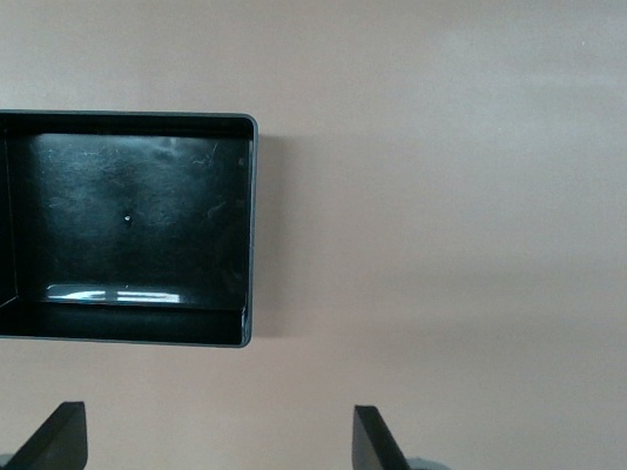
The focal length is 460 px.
Compared with the fingertips, the glossy black box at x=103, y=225 sits off to the side by 17.2 cm left.
In the wrist camera image, the vertical offset of the glossy black box from the gripper's pointing line is 4.5 cm up.
Measured along the approach axis, the fingertips are short of the glossy black box by 40.9 cm.
